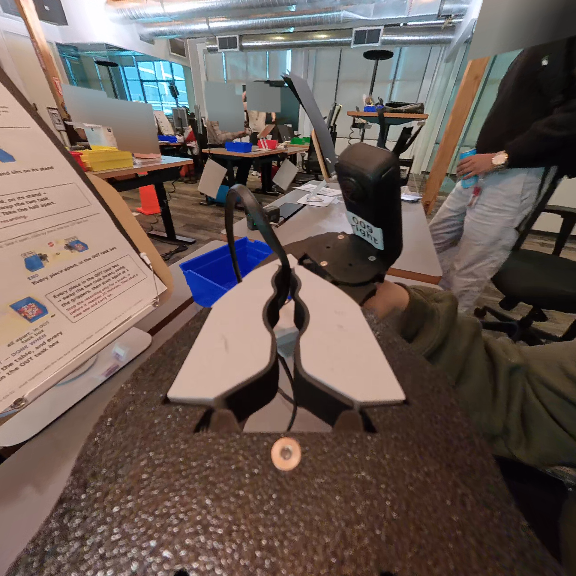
Query: How far off is the person near x=483, y=202 from whoever took this picture in inches?
Result: approximately 41.1 in
Query: From the office chair near x=535, y=290, how far is the person near x=483, y=202 in inches?
Result: approximately 17.7 in
Query: Length of the straight line joining point x=335, y=213 and point x=167, y=121 in inches?
Result: approximately 204.2 in
